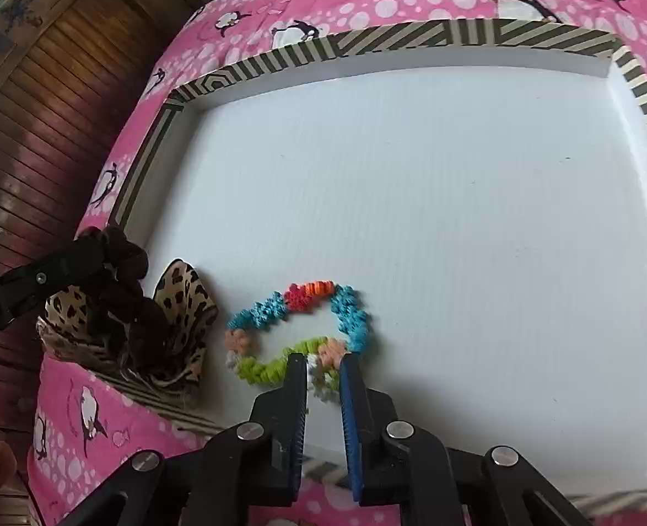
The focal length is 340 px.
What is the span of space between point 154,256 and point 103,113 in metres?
0.376

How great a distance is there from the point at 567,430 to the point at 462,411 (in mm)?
47

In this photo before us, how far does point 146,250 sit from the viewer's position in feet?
0.740

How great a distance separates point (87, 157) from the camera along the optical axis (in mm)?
406

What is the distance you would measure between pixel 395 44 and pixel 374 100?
0.131 feet

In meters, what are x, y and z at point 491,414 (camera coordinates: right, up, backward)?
(0.067, -0.059, -0.113)

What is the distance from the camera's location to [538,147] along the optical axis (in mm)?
141

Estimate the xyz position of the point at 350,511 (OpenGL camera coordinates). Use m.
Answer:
(0.012, -0.108, -0.118)

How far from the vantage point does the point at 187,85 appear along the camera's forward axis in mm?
234

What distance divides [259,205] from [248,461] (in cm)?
15.3

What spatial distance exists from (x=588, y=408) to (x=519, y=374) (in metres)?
0.036

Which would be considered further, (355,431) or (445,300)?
(445,300)

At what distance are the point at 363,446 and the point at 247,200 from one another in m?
0.163

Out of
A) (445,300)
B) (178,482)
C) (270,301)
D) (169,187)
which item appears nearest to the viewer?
(178,482)

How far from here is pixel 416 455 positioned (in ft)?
0.212

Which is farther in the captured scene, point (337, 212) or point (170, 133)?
point (170, 133)

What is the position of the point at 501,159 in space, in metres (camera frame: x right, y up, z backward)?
(0.088, 0.052, -0.147)

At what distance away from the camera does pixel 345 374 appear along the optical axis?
10.5cm

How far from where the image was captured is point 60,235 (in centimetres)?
38.1

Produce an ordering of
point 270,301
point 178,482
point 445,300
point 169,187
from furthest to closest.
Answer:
1. point 169,187
2. point 270,301
3. point 445,300
4. point 178,482

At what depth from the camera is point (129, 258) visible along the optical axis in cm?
15.0

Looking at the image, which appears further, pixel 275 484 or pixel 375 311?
pixel 375 311

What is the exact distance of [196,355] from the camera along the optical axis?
0.551 ft
